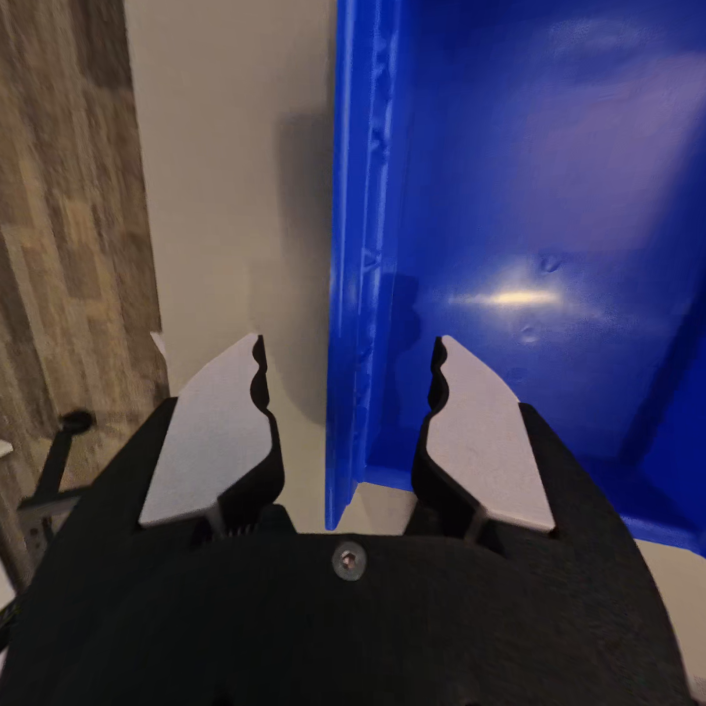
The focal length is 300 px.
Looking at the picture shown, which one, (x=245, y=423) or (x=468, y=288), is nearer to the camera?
(x=245, y=423)

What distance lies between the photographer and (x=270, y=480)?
71 mm

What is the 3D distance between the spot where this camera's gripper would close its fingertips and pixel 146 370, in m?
1.405

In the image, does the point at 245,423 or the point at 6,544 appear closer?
the point at 245,423

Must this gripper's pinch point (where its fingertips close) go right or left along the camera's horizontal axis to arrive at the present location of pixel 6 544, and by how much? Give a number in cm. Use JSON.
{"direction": "left", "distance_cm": 235.0}

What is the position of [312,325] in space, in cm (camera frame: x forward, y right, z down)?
(22.8, -3.1, -2.1)

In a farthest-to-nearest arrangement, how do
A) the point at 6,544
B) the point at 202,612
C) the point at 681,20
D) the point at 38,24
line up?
the point at 6,544 → the point at 38,24 → the point at 681,20 → the point at 202,612

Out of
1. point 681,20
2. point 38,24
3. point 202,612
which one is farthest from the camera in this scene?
point 38,24

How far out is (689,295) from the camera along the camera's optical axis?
0.556ft

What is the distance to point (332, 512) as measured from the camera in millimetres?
164

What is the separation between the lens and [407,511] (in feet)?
0.885

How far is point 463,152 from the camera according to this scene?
170 millimetres

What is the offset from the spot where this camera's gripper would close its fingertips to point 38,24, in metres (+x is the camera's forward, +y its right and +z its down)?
(0.738, -0.936, -0.970)

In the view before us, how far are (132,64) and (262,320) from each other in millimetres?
182

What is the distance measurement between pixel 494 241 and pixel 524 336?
0.066 m

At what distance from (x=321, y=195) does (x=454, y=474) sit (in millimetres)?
189

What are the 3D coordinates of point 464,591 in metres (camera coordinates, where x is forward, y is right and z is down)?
(0.046, 0.017, 0.037)

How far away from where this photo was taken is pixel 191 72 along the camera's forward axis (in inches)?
7.38

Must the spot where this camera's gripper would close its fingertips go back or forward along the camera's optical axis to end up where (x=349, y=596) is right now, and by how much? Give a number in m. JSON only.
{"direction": "back", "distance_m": 0.099}

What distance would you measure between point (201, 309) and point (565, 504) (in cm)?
25.8

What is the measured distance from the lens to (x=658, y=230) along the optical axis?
6.41 inches

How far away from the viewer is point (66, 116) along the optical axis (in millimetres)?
956

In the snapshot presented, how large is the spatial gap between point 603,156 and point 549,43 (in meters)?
0.062

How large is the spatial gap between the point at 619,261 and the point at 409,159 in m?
0.136

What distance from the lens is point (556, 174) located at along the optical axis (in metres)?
0.165

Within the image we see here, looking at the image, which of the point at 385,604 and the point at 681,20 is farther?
the point at 681,20

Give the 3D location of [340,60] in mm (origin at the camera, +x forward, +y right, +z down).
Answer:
(94, -4, -93)
